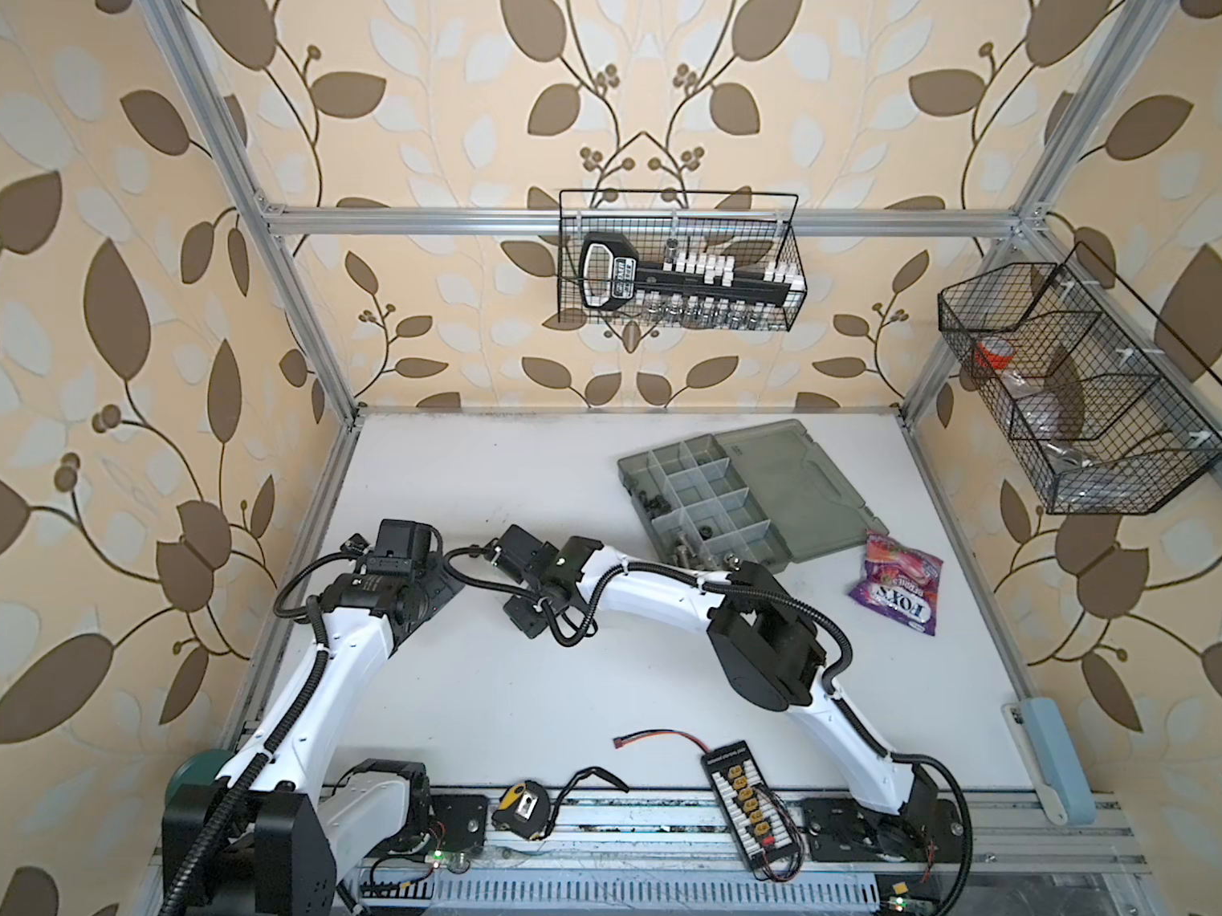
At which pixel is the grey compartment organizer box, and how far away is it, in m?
(771, 488), 1.098 m
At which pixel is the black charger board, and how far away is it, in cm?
(732, 769), 78.0 cm
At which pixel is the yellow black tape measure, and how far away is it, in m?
(523, 800), 0.749 m
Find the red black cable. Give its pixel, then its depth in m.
(625, 738), 0.826 m
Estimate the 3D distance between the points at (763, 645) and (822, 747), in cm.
16.0
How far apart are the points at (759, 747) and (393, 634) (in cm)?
53.9
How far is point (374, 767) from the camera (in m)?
0.674
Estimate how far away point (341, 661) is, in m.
0.512
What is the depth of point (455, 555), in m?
0.805
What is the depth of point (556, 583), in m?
0.688
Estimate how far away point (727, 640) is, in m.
0.541
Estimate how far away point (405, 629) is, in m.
0.611
